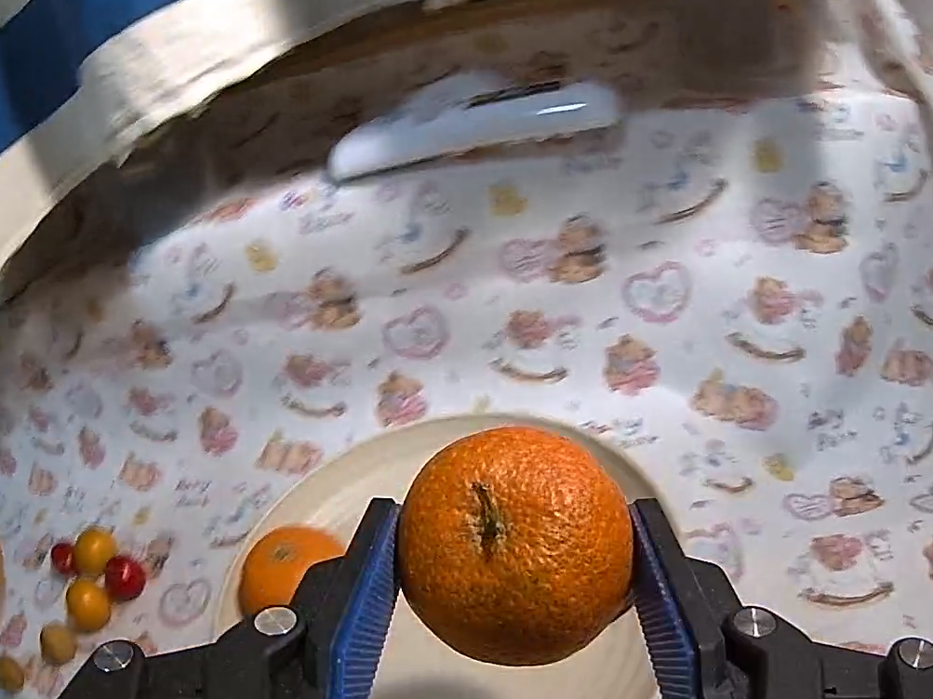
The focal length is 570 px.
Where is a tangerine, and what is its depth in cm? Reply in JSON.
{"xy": [516, 532], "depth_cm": 9.6}
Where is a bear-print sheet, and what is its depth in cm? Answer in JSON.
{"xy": [739, 288], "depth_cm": 27.5}
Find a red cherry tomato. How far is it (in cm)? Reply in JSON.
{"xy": [124, 578], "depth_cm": 24.1}
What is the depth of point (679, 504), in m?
0.241
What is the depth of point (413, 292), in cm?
29.1
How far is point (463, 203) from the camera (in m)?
0.262
